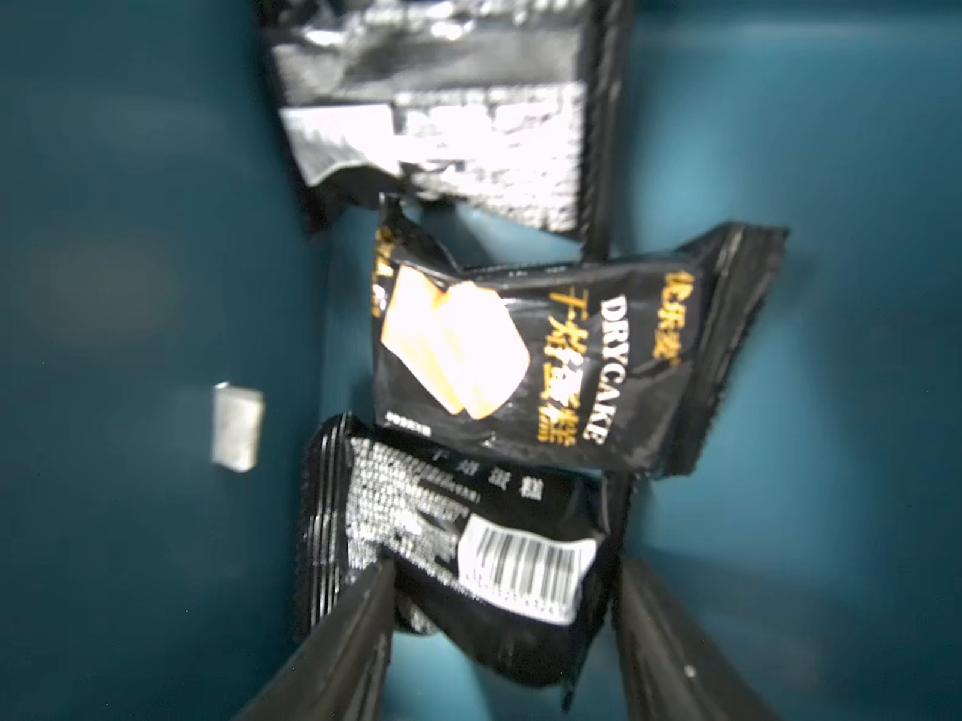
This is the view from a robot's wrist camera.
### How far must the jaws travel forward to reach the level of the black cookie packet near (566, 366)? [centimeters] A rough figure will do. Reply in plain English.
Moving straight along its axis, the tool tip reaches the level of the black cookie packet near (566, 366) after 1cm.

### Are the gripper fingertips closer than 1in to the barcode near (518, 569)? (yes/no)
Yes

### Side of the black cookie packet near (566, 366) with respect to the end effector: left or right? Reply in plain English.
Relative to the end effector, the black cookie packet near (566, 366) falls on the right.

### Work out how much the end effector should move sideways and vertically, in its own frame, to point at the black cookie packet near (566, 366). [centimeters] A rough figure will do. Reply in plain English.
The alignment correction needed for the black cookie packet near (566, 366) in the gripper's frame is 1cm to the right and 5cm up.

